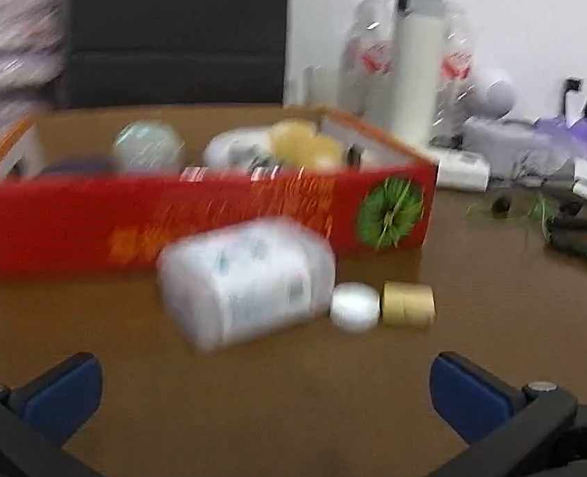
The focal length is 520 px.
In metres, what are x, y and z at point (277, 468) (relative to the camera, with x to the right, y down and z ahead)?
(-0.006, 0.095, 0.199)

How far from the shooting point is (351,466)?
0.203m

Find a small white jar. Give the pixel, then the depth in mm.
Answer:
[354,307], 301 mm

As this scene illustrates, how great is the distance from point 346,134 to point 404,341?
11.09 inches

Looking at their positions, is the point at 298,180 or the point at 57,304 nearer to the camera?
the point at 57,304

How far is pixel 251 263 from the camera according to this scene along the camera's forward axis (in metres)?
0.275

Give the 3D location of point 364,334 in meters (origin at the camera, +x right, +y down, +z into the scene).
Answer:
(0.041, 0.055, 0.294)

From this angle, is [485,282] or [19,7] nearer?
[485,282]

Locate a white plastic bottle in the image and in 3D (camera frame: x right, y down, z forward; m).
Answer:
(247, 289), at (-0.024, 0.026, 0.263)

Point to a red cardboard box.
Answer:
(204, 223)

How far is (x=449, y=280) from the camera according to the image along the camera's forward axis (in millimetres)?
362

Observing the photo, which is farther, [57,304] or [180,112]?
[180,112]

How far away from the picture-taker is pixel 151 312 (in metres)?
0.297

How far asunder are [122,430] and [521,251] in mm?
351

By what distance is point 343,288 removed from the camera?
318 mm

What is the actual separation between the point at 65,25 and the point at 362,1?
406mm

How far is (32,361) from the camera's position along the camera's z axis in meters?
0.242

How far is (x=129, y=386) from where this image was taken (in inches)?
9.28

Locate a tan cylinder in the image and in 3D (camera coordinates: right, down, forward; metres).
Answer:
(409, 304), at (0.070, 0.040, 0.307)

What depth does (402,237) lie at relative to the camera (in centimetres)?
39.4

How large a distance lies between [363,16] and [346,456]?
624 mm
